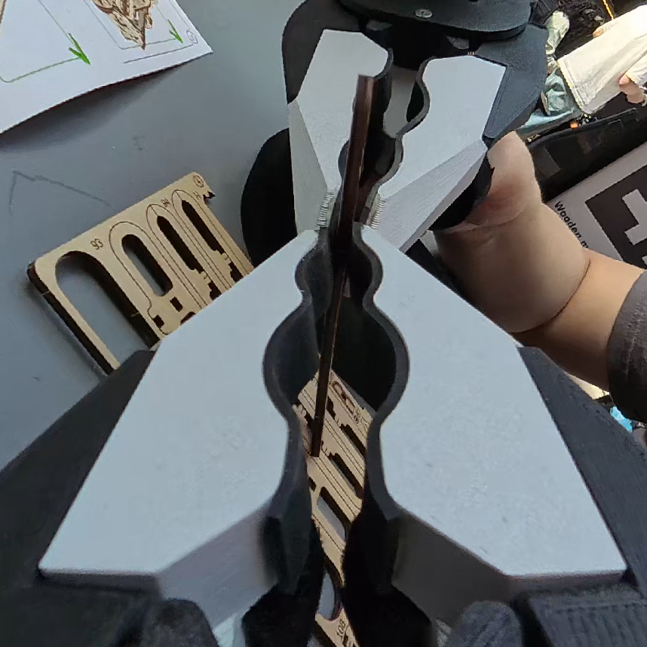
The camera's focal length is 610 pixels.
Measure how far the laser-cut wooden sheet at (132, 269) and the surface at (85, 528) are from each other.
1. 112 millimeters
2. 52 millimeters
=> 1. 112 millimeters
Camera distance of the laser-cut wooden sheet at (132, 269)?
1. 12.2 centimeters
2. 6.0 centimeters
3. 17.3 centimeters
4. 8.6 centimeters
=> 3. 17.3 centimeters
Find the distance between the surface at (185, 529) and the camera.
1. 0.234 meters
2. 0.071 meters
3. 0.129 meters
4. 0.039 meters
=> 2. 0.071 meters
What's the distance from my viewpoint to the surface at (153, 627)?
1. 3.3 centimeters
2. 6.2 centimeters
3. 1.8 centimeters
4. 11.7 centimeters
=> 2. 6.2 centimeters
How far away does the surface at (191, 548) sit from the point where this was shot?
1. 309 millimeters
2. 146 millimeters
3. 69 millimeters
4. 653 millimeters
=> 3. 69 millimeters
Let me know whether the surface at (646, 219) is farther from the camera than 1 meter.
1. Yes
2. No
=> 2. No
